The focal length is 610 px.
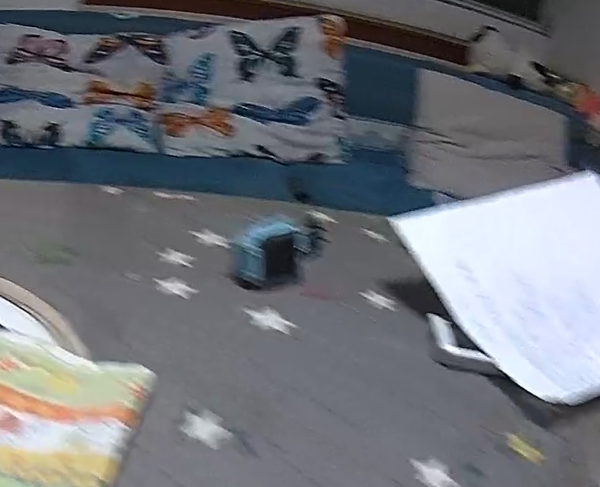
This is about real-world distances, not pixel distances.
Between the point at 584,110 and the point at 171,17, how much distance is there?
160.7 centimetres

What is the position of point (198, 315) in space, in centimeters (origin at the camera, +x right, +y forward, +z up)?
(-6.8, 40.1, -4.7)

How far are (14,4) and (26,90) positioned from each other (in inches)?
17.88

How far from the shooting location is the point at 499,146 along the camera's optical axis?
80.14 inches

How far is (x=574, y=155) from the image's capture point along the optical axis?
2.142m

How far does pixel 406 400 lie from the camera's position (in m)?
0.364

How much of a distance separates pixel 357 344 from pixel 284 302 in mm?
63

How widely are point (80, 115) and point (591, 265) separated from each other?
1529 mm

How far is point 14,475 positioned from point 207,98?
1705 millimetres

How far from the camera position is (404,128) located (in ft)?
6.883

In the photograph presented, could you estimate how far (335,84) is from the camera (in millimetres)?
1936

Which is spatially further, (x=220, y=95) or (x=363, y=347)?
(x=220, y=95)

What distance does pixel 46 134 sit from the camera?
162.1 centimetres

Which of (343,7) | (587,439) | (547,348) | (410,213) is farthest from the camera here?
(343,7)

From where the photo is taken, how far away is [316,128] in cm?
192.4

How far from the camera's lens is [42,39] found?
5.722 feet

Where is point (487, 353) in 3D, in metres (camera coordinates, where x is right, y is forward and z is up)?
(0.131, 0.406, -0.071)

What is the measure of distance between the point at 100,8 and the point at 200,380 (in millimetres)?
2000

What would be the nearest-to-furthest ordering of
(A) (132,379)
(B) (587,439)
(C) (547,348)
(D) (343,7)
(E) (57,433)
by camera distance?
(E) (57,433), (A) (132,379), (B) (587,439), (C) (547,348), (D) (343,7)

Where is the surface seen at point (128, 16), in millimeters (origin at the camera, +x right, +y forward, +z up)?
(-526, 1852, 758)

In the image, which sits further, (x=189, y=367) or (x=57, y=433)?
(x=189, y=367)

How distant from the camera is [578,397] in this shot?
0.374m
